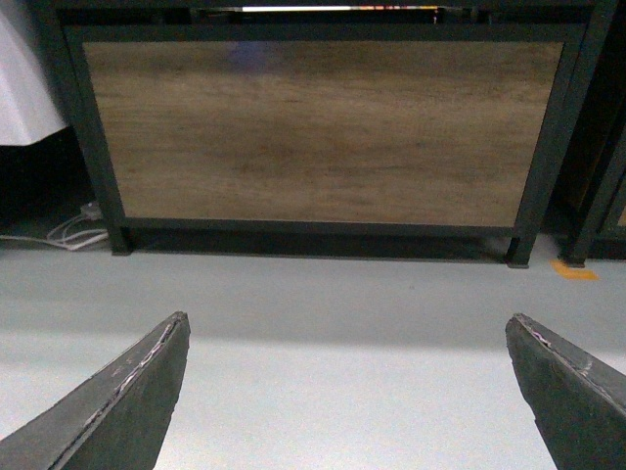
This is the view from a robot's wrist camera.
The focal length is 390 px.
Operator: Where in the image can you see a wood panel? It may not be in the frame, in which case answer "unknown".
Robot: 324,127
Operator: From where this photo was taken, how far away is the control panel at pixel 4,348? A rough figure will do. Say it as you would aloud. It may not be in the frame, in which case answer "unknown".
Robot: unknown
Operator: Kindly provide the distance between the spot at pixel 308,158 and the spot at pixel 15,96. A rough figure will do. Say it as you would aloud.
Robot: sixty-three centimetres
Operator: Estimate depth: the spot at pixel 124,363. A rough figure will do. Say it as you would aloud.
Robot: eight centimetres
